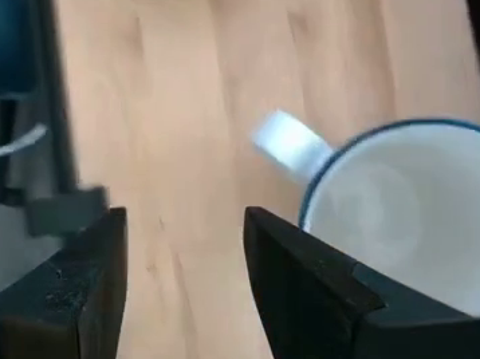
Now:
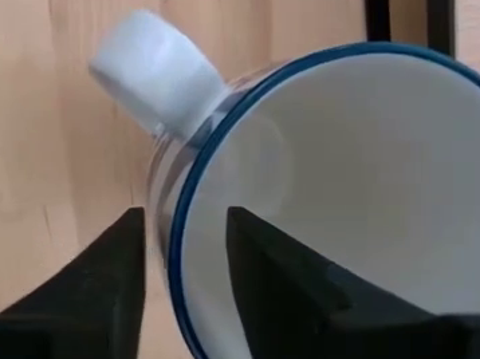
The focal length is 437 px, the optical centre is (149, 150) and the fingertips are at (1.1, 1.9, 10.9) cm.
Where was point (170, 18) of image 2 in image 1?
[311, 103]
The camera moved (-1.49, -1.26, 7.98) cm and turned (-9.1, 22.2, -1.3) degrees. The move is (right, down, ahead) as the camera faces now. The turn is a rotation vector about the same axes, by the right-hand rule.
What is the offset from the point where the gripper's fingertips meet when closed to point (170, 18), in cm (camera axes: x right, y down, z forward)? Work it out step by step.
In image 1: (311, 103)
Lens distortion: small
Corrected for the turn = (311, 103) rotated by (9.1, -22.2, 1.3) degrees = (138, 37)
Shift in x = 138 - 170 = -32 px
Pixels from centre = 138 - 149 = -11 px
Depth = (focal length × move right - pixels from centre × move ahead) / shift = (437 × (-1.49) - (-11) × 7.98) / (-32) = (-651.13 - (-87.78)) / (-32) = -563.35 / (-32) = 17.6 cm
Right of the camera = (x - centre x) × depth / focal length = (170 - 149) × 17.6 / 437 = 0.8 cm
Down from the camera = (y - centre y) × depth / focal length = (18 - 150) × 17.6 / 437 = -5.3 cm
Offset = (right, down, depth) - fingertips = (0.8, -5.3, 17.6) - (1.1, 1.9, 10.9) = (-0.3, -7.2, 6.7) cm
Would closing now pinch that exact spot? no
